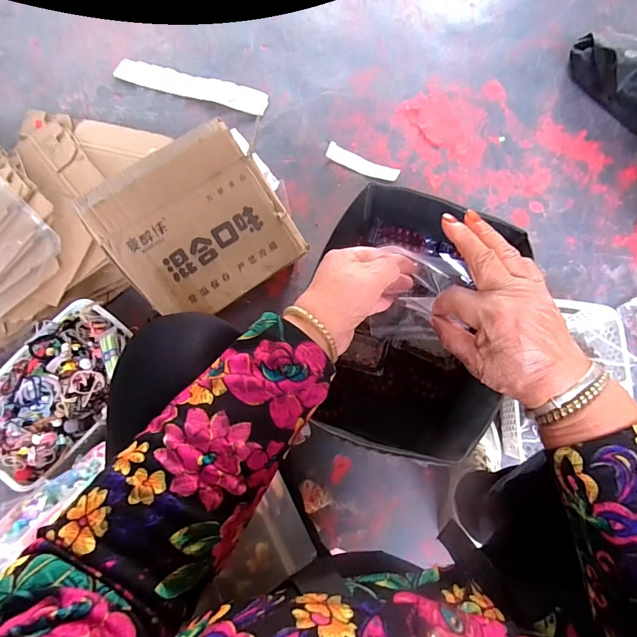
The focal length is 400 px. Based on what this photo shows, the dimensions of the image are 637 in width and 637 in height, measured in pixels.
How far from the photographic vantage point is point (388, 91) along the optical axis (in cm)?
98.6

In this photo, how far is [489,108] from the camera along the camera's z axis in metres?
0.983

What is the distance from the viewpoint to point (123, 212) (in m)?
0.627

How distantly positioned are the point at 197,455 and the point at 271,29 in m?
1.170

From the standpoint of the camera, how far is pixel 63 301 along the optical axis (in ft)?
2.523

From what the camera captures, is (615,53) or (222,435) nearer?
(222,435)

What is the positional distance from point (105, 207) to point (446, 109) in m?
0.810

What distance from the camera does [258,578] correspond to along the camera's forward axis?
0.334 m

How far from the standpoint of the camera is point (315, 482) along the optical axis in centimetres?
72.7

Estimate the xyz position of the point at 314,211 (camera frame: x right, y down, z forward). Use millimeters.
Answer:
(-9, -236, 883)

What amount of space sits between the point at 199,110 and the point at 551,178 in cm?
84.4

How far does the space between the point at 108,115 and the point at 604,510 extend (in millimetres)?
1153

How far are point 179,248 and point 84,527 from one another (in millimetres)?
491

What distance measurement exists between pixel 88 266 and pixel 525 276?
79.2 cm

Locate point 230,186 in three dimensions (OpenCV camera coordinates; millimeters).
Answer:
(-149, -221, 672)

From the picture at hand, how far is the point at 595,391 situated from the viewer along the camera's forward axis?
0.277 metres

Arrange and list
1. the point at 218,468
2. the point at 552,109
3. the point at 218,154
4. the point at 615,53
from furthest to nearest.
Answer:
the point at 552,109, the point at 615,53, the point at 218,154, the point at 218,468

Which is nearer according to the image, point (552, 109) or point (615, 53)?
point (615, 53)

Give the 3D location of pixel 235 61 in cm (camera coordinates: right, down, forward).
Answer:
(-20.8, -64.3, 100.2)

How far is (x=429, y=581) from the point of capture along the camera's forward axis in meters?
0.295

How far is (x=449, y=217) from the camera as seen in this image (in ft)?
1.068

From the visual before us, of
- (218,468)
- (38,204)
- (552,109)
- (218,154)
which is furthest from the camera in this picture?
(552,109)

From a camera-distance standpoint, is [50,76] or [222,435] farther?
[50,76]
